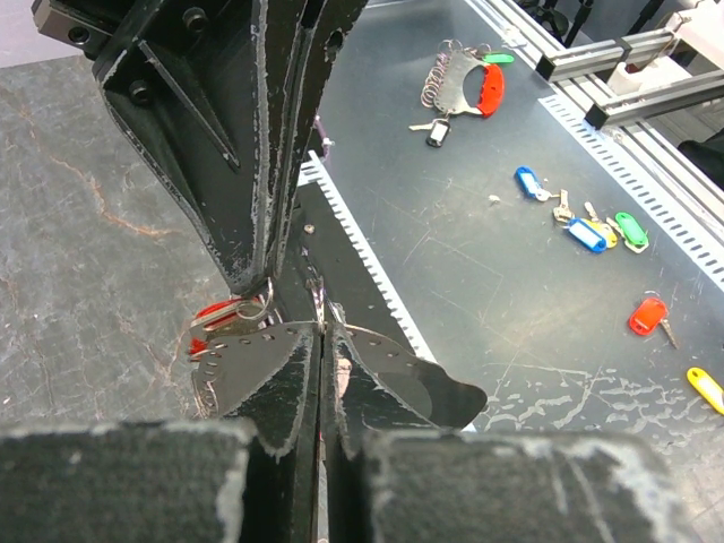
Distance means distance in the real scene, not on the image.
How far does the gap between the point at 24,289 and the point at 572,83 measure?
75.1 cm

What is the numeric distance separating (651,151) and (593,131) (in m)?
0.077

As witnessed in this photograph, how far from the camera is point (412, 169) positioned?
59.1cm

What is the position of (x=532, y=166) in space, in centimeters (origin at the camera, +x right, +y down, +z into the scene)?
(20.9, -12.9, 62.0)

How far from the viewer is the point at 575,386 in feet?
1.518

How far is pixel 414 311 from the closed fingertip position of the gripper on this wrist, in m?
0.341

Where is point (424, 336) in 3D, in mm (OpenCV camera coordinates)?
(58, 62, 469)

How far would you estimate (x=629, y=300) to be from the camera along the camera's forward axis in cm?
52.6

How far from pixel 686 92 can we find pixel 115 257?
2.560ft

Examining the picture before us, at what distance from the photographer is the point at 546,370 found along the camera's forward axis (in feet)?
1.533

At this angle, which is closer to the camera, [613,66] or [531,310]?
[531,310]

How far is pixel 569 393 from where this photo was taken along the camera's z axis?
0.458 metres

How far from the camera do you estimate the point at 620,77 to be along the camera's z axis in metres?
0.734

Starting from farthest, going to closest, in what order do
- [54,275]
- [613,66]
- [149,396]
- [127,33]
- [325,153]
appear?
1. [613,66]
2. [325,153]
3. [54,275]
4. [149,396]
5. [127,33]

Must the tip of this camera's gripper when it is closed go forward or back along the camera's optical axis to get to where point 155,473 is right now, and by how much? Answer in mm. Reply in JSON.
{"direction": "back", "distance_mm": 118}

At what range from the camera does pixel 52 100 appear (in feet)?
1.909

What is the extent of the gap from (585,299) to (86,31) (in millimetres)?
501

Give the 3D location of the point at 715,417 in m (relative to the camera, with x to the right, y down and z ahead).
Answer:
(0.321, 0.134, 0.465)

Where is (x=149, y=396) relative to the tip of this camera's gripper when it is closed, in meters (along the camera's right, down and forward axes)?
(-0.169, 0.087, 0.255)

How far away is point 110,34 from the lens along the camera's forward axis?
145mm

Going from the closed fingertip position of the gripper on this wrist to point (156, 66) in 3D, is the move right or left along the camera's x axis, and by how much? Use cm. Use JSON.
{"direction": "left", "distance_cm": 4.8}

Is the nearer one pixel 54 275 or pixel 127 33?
pixel 127 33

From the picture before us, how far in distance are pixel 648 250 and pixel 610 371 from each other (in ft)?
0.567

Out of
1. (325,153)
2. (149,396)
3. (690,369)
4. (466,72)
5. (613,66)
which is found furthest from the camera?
(613,66)

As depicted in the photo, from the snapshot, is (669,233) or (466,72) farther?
(466,72)

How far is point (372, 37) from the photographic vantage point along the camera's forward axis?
0.734 meters

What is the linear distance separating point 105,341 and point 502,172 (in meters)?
0.477
